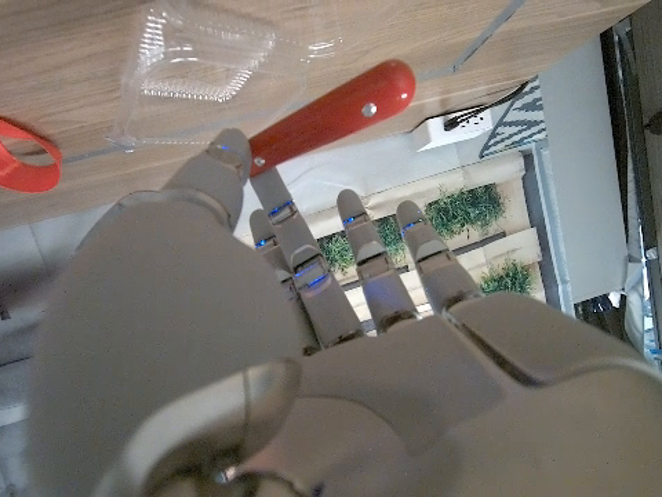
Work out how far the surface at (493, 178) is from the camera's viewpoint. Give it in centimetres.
78.7 centimetres
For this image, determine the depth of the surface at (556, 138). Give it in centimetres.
149.2 centimetres
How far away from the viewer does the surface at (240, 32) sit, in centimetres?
22.9 centimetres
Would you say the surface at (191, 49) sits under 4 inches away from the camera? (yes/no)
no
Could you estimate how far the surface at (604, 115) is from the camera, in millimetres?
1539 millimetres
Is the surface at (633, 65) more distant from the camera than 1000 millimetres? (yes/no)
yes
